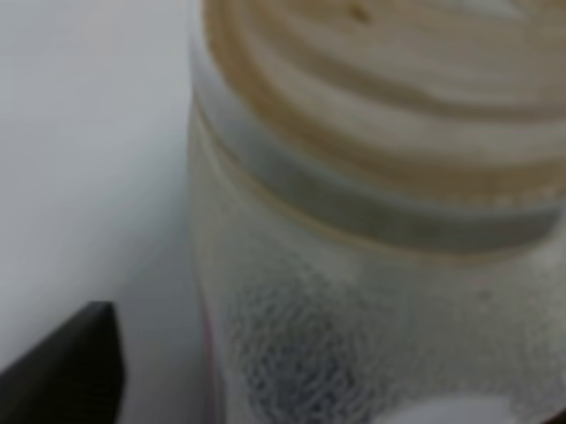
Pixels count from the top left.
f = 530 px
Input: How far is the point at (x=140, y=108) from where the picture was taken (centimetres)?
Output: approximately 21.4 centimetres
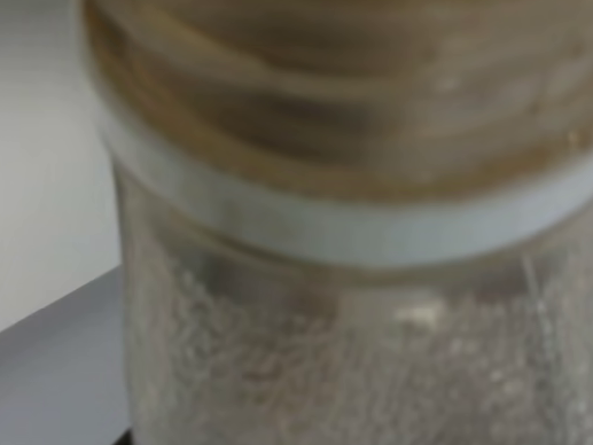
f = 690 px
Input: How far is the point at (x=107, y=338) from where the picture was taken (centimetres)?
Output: approximately 40.0 centimetres
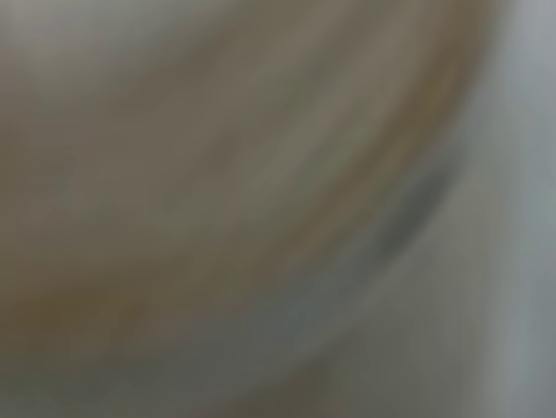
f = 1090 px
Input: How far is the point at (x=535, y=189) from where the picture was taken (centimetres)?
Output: approximately 18.4 centimetres
